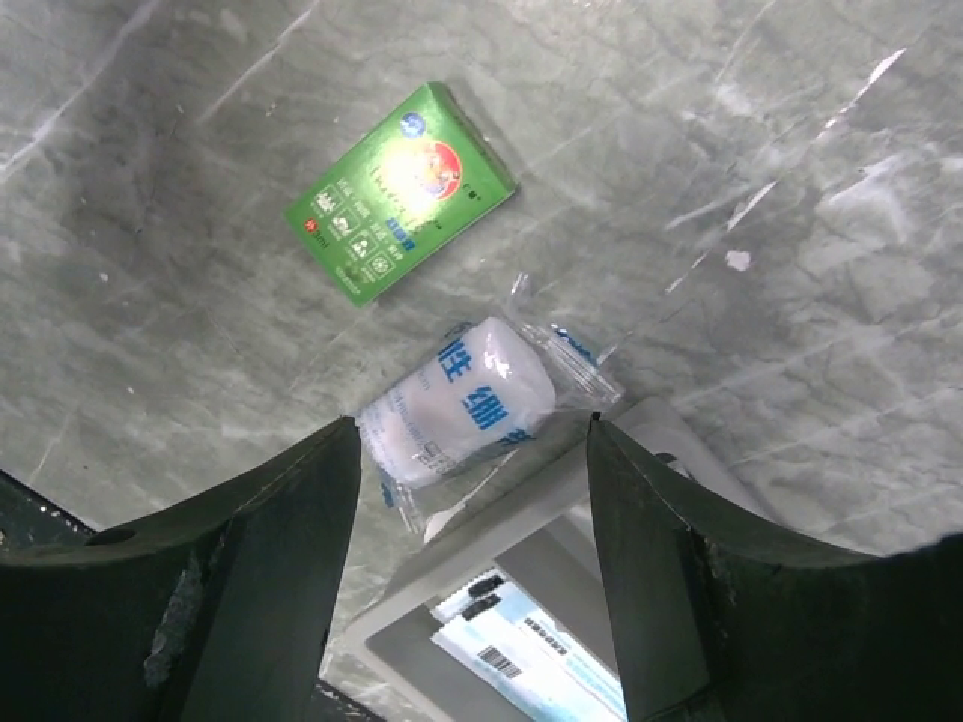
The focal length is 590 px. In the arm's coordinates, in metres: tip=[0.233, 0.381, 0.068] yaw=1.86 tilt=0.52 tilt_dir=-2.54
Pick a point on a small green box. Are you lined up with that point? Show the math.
Small green box: pixel (423, 176)
Where the gripper would land: (484, 402)
Offset right in the image ≈ -0.018 m
Offset up in the image ≈ 0.059 m
Image right, in the arm's axes = (cos(yaw), sin(yaw)) = (cos(1.86), sin(1.86)) = (-0.285, 0.958)
Image up, in the arm's axes = (-sin(yaw), cos(yaw)) = (-0.958, -0.285)
Move = offset right × image right + offset up × image up = -0.018 × (-0.285, 0.958) + 0.059 × (-0.958, -0.285) = (-0.051, -0.034) m
Goal = tip + move = (0.233, 0.381) + (-0.051, -0.034) = (0.182, 0.347) m
Length of the move = √((-0.051)² + (-0.034)²) = 0.061 m
Lined up (within 0.02 m)? 0.061 ≥ 0.02, so no
